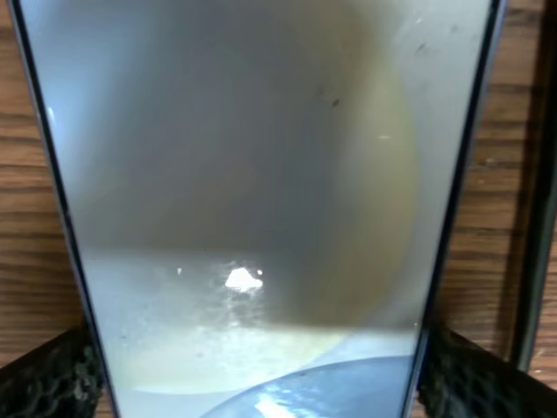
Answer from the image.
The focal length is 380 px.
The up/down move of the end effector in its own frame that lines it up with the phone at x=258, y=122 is six centimetres up.
